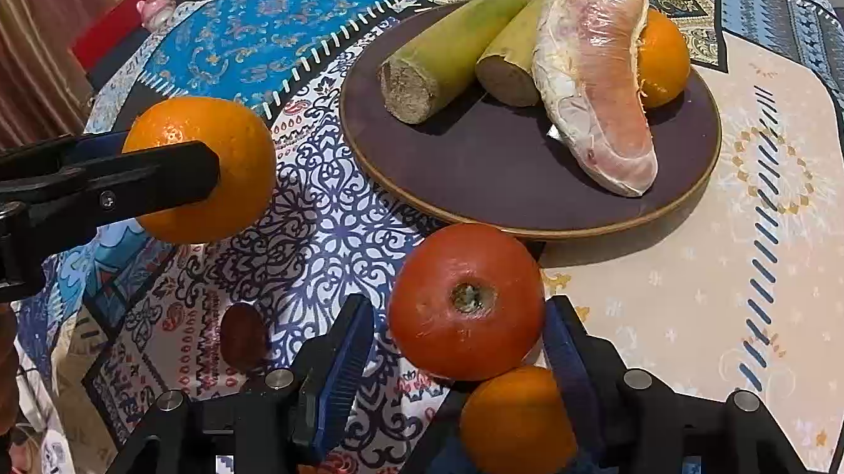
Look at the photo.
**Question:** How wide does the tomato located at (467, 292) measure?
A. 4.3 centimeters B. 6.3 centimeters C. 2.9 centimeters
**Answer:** A

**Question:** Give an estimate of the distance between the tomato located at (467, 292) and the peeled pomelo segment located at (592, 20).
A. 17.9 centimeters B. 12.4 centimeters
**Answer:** B

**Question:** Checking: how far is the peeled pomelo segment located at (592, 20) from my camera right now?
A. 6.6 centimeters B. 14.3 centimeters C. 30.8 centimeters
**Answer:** B

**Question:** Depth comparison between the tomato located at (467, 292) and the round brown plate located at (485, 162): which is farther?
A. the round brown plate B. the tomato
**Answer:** A

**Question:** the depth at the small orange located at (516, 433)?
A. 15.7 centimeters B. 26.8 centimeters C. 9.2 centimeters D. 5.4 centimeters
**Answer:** C

